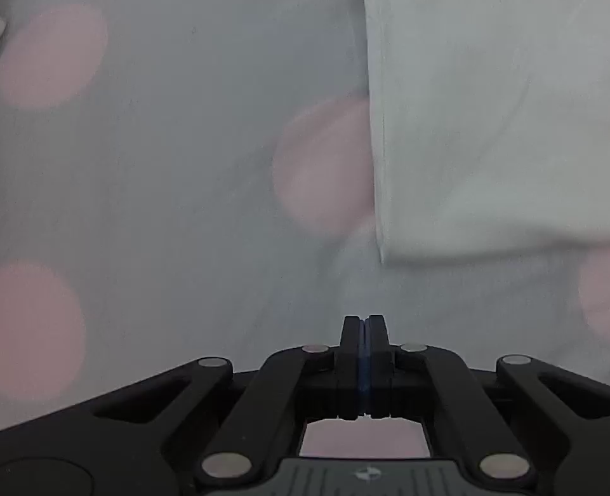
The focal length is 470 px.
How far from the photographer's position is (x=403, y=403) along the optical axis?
10.1 cm

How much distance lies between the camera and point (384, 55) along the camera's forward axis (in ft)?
0.779

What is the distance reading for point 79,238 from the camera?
0.215 meters

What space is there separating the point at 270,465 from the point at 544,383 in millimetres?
58

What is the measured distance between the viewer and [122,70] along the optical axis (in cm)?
22.8

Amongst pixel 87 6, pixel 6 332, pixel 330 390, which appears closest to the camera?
pixel 330 390

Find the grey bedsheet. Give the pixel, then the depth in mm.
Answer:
(143,172), 221 mm

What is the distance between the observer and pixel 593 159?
0.776ft

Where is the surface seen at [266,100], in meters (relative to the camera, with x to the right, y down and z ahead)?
(-0.021, -0.074, 0.230)

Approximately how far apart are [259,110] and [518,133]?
0.458ft

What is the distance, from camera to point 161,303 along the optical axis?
214mm

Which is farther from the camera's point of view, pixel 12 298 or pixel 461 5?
pixel 461 5

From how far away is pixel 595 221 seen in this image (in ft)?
0.760

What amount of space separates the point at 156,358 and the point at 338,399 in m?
0.136

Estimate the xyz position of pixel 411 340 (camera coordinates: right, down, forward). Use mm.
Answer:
(49, 44, 218)

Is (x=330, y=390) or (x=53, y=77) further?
(x=53, y=77)

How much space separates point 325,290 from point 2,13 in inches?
10.37

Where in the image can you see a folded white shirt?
(555,77)

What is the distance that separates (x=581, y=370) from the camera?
0.728 feet
